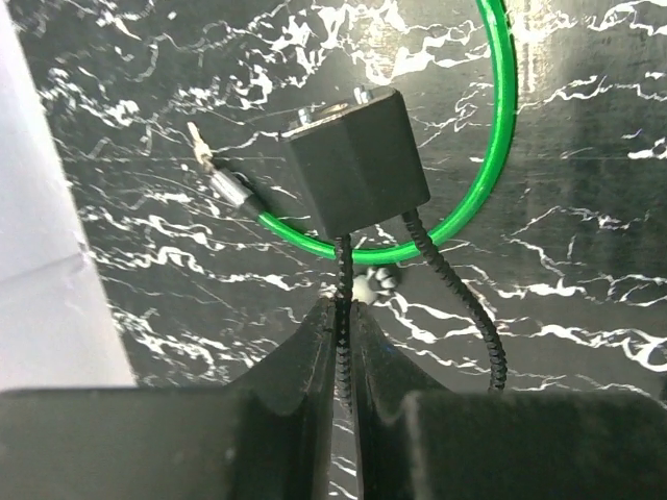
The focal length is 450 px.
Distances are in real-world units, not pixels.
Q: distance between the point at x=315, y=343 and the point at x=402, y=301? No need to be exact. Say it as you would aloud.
two hundred ninety-four millimetres
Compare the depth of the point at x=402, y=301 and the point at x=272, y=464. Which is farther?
the point at x=402, y=301
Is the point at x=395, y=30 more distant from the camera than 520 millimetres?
no
